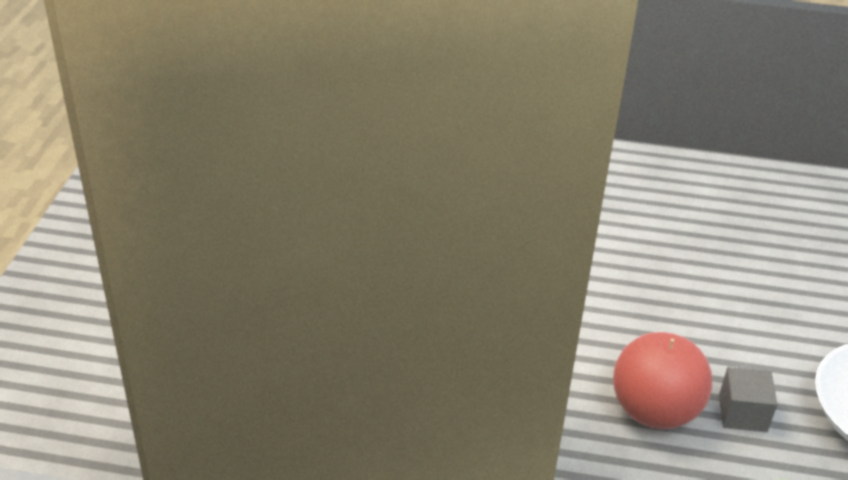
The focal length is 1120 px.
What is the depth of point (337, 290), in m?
0.564
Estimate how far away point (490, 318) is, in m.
0.590
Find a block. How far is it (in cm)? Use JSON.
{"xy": [747, 399], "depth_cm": 93.5}
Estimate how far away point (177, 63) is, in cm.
47.0
